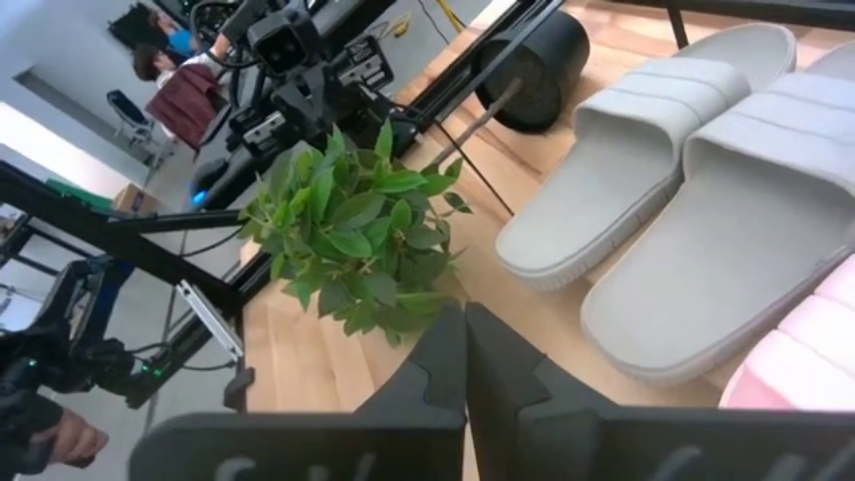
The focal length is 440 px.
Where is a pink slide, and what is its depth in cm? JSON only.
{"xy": [794, 374], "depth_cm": 19.0}
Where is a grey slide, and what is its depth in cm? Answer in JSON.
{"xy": [616, 179], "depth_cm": 32.7}
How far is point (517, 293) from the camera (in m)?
0.416
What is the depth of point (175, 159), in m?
4.840
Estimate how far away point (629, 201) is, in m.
0.310
